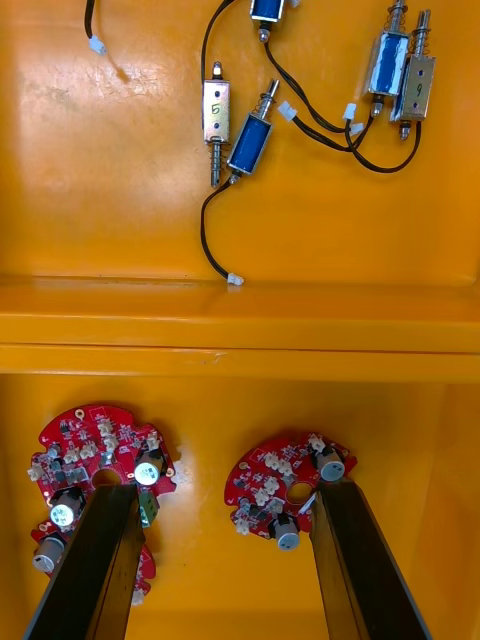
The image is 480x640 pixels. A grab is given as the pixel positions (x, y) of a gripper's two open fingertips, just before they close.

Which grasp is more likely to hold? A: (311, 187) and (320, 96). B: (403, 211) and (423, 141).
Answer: A

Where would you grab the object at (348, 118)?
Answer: [[281, 169], [373, 94]]

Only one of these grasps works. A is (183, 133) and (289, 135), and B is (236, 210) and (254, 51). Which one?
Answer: B

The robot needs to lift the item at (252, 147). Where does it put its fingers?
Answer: [[226, 202], [253, 62]]

